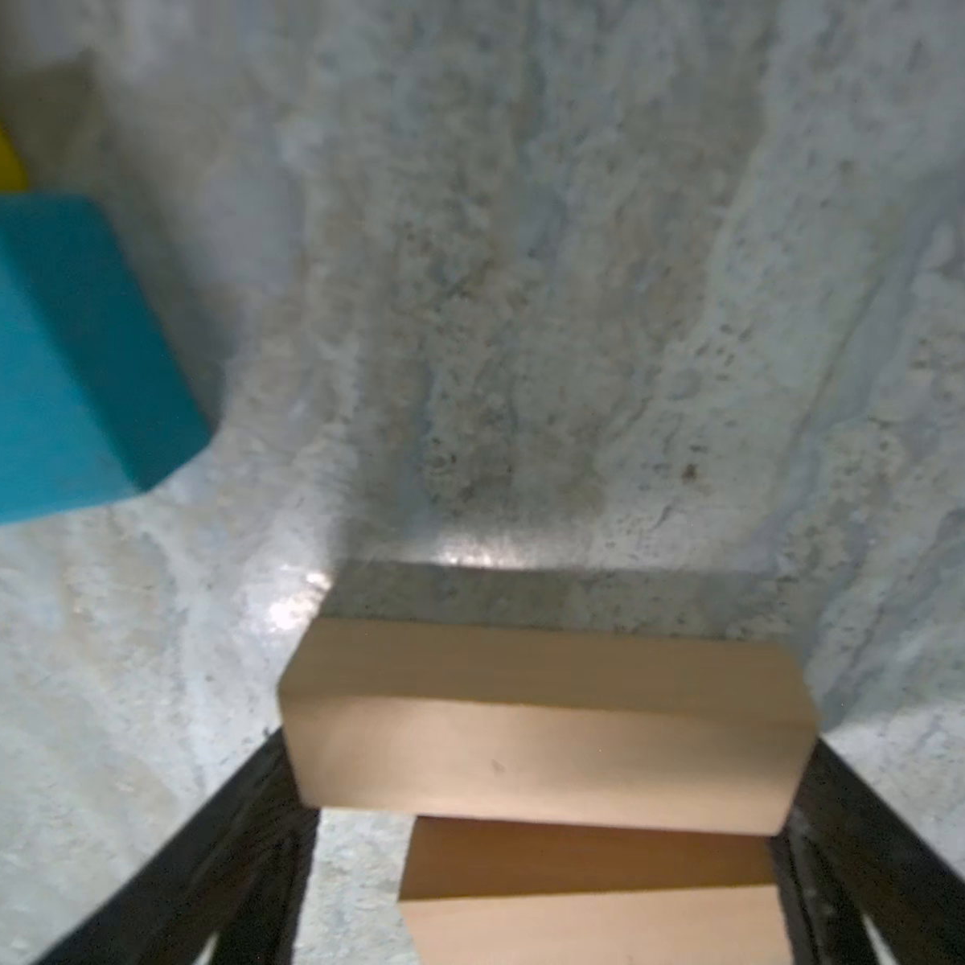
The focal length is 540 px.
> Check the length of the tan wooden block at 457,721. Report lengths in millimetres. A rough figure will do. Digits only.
72
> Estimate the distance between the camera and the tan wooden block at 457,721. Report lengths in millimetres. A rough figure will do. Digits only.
74
